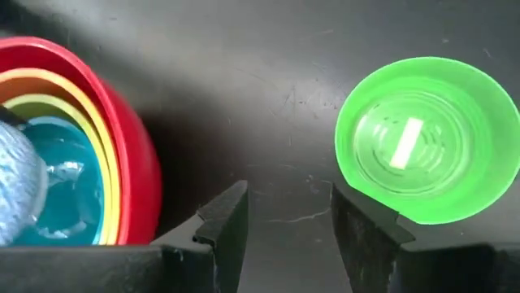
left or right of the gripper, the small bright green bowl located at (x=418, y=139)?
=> Right.
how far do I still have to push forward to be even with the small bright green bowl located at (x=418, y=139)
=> 109 millimetres.
